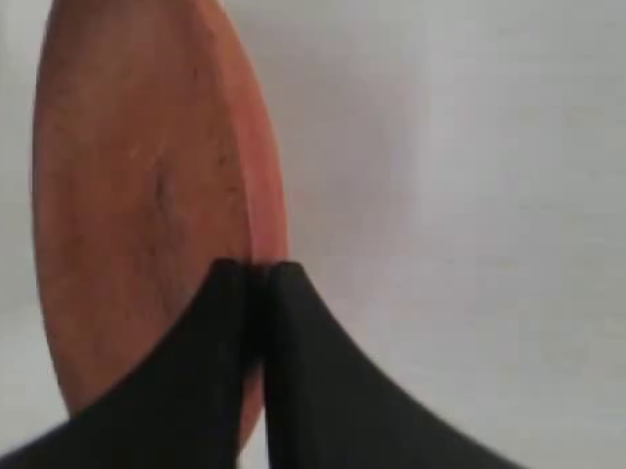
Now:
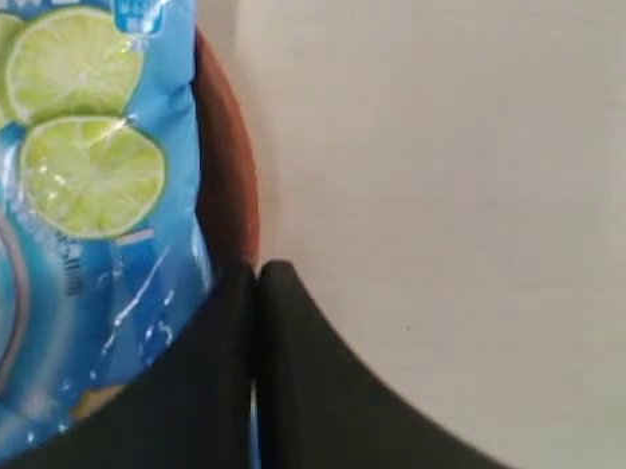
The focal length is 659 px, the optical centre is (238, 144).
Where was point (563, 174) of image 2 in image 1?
[522, 184]
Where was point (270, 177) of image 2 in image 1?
[297, 186]
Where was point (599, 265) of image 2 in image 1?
[554, 255]
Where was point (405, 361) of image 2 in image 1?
[400, 323]
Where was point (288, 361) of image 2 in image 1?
on the gripper
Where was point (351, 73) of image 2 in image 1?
[355, 109]
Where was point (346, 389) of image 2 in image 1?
on the gripper
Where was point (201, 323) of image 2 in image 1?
on the gripper
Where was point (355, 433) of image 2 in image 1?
on the gripper
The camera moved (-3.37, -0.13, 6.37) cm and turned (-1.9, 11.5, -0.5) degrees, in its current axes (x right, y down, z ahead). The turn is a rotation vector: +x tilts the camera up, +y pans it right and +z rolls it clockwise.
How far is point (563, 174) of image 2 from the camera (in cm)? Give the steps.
Same point in image 1: (522, 184)
Lens distortion: small
With the camera's turn undone = (522, 184) rotated by (1.9, -11.5, 0.5) degrees = (375, 162)
Disparity in x = 375 - 563 = -188 px
Pixels from centre = 375 - 238 = 137 px
Depth = (focal length * move right - pixels from centre * move ahead) / disparity = (659 * (-3.37) - 137 * 6.37) / (-188) = (-2220.83 - 872.69) / (-188) = -3093.52 / (-188) = 16.5 cm
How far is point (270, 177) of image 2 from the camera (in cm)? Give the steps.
Same point in image 1: (297, 186)
Lens distortion: small
With the camera's turn undone = (297, 186) rotated by (1.9, -11.5, 0.5) degrees = (164, 164)
Disparity in x = 164 - 270 = -106 px
Pixels from centre = 164 - 238 = -74 px
Depth = (focal length * move right - pixels from centre * move ahead) / disparity = (659 * (-3.37) - (-74) * 6.37) / (-106) = (-2220.83 - (-471.38)) / (-106) = -1749.45 / (-106) = 16.5 cm
